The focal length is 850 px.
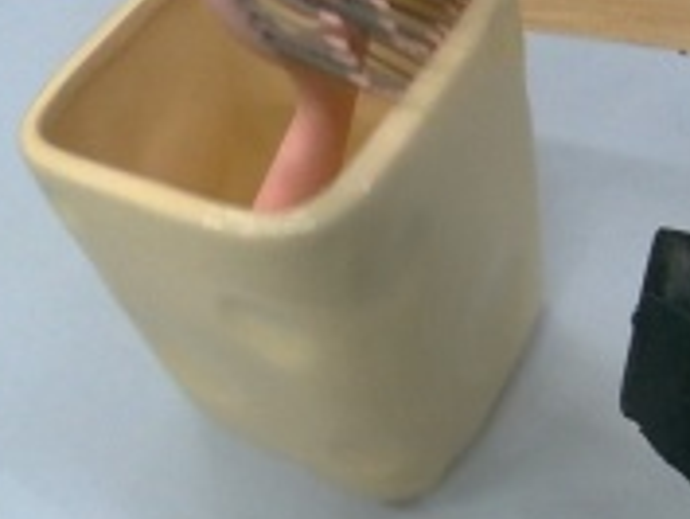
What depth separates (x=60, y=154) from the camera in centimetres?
15.6

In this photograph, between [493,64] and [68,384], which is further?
[68,384]

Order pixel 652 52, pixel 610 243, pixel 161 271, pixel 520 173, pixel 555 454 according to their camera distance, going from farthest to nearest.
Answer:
pixel 652 52
pixel 610 243
pixel 555 454
pixel 520 173
pixel 161 271

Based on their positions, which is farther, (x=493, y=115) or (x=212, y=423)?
(x=212, y=423)

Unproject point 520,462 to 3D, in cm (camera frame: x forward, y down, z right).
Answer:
(21.8, 4.9, 4.1)

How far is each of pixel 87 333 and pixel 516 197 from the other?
0.500ft

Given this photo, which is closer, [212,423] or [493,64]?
[493,64]

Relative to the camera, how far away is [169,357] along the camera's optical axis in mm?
208

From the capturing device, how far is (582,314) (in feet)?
0.787

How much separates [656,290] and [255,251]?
0.063 metres

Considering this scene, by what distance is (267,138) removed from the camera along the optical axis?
0.230 m

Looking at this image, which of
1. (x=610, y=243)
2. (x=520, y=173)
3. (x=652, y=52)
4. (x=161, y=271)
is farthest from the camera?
(x=652, y=52)

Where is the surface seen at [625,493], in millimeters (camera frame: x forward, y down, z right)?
(209, 53, 63)

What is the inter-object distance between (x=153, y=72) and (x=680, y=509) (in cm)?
15.4

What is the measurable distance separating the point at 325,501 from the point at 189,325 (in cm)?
7.3

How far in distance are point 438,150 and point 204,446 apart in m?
0.127

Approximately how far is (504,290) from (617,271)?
5.9 cm

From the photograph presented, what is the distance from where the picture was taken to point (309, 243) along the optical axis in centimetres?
13.5

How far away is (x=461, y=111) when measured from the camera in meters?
0.153

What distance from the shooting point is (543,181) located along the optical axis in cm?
27.1

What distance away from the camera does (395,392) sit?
17.2 centimetres

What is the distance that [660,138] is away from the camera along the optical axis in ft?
0.890

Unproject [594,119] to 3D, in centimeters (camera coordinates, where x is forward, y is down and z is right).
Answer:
(28.2, -4.5, 7.7)
